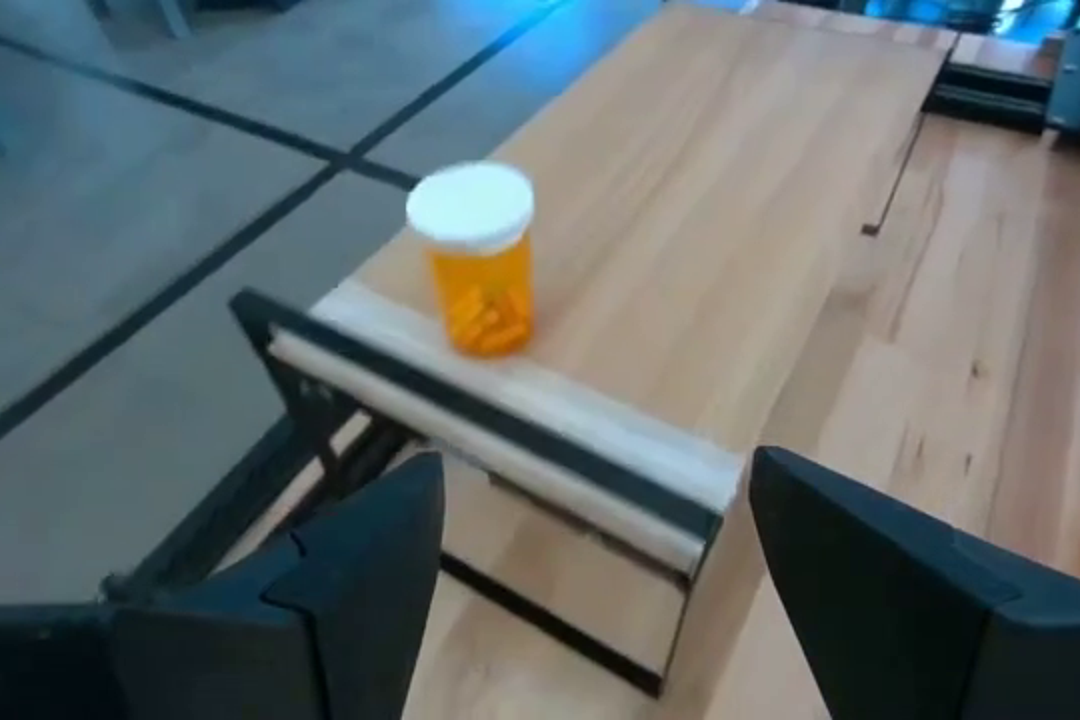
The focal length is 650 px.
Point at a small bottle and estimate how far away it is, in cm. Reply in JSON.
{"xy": [471, 207], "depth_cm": 22.8}
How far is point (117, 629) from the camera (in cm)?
3.6
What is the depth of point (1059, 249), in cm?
50.6
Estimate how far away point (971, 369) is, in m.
0.435
